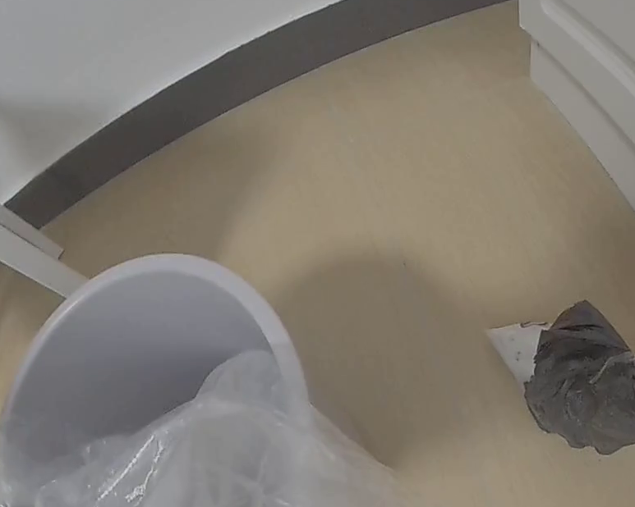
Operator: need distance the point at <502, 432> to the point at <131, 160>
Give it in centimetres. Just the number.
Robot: 71.9
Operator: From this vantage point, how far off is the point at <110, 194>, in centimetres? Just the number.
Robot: 73.1
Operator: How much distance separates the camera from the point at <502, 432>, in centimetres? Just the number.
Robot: 34.1
